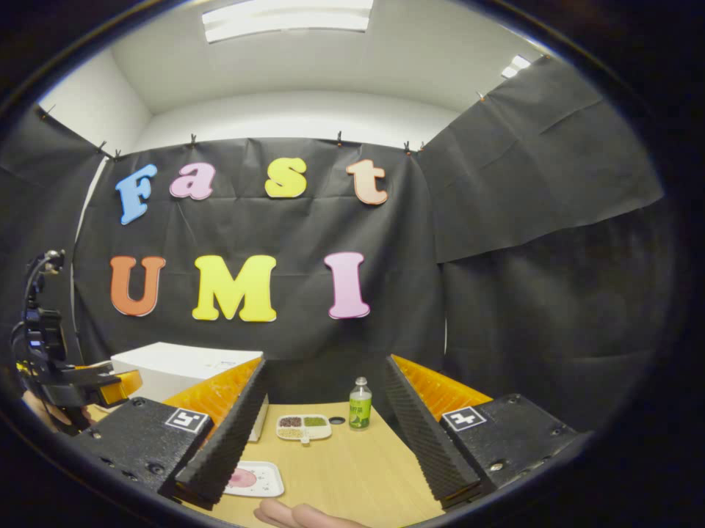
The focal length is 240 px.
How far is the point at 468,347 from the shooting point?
0.830 metres

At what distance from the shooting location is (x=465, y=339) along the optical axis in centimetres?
84.8

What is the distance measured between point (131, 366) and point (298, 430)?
522 mm

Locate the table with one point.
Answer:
[360, 469]

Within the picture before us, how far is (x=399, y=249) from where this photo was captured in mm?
1040

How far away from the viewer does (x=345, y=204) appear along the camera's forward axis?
1.032m

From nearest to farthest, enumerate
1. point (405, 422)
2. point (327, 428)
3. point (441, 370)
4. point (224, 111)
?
point (405, 422)
point (327, 428)
point (441, 370)
point (224, 111)

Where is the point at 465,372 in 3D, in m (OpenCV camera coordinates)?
(0.492, 0.500, 0.809)

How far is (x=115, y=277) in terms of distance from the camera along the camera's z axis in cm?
63.6

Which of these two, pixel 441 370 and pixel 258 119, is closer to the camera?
pixel 441 370

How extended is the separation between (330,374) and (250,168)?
43.98 inches

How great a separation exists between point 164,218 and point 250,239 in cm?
43.9

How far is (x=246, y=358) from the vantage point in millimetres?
608

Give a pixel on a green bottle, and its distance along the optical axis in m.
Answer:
(360, 404), 0.541 m

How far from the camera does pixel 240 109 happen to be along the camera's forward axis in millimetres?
1352

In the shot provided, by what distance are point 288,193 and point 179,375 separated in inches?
36.05

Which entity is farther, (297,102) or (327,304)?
(297,102)

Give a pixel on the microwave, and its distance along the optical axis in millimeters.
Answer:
(175, 366), 433 millimeters

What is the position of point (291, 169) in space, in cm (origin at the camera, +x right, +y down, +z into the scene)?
(-27.6, -52.4, 102.2)

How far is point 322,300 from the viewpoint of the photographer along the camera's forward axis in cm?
91.4
